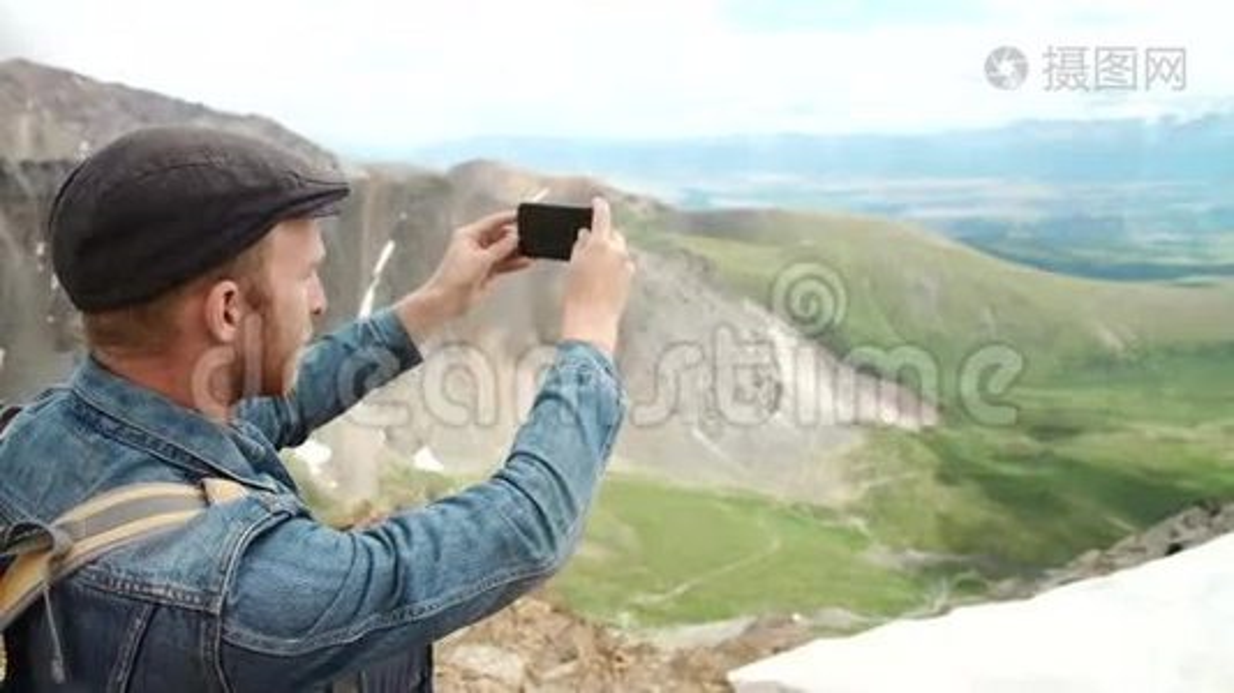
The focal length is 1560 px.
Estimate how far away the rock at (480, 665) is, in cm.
233.4
